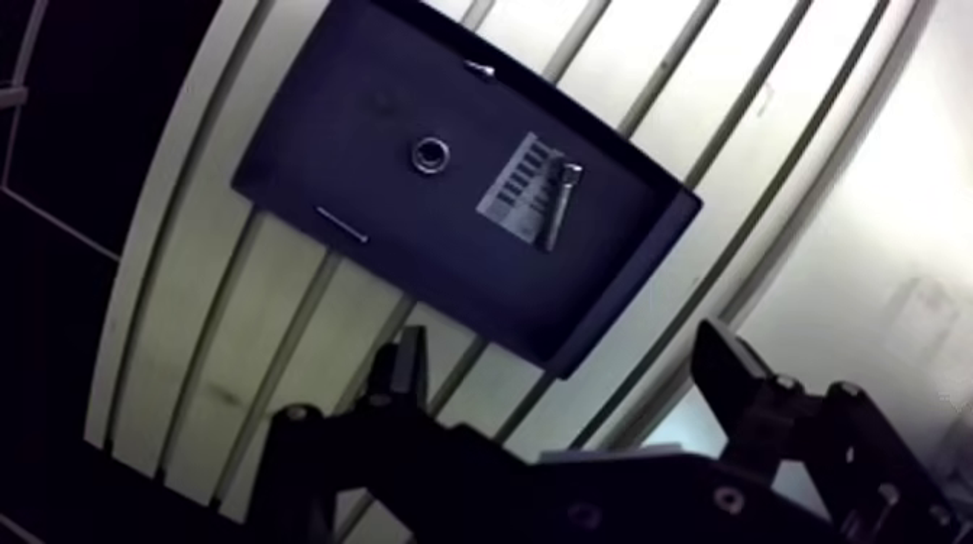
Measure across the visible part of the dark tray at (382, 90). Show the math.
Real span ≈ 12.6 cm
Edges: (406, 290), (533, 74)
Span in pixels = √((533 − 406)² + (290 − 74)²) = 251 px
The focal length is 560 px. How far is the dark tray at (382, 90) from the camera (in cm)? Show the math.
Depth = focal length × real span / span in pixels = 560 × 12.6 / 251 = 28.1 cm
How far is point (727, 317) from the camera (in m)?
0.324
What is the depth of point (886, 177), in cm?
28.2
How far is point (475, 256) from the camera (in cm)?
30.3
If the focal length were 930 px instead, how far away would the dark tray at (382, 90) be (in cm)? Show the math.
Depth = focal length × real span / span in pixels = 930 × 12.6 / 251 = 46.7 cm
